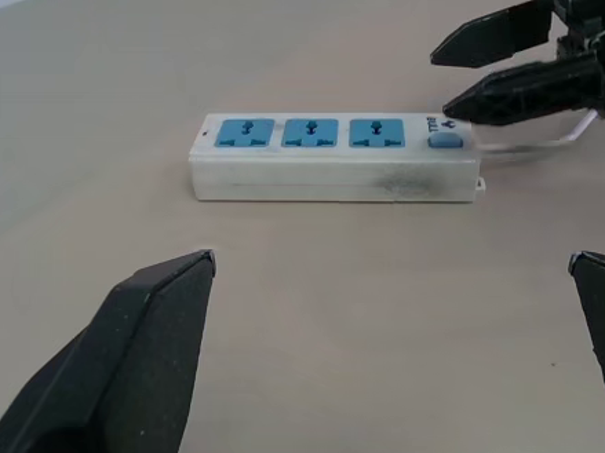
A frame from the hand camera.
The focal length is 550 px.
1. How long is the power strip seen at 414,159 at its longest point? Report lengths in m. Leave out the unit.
0.17
